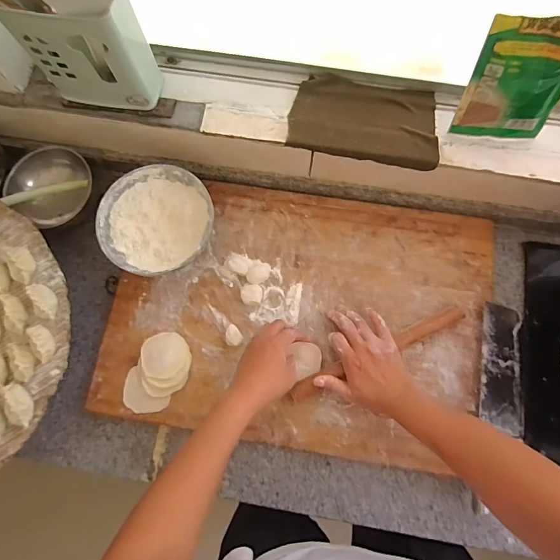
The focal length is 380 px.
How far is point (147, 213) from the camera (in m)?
0.569
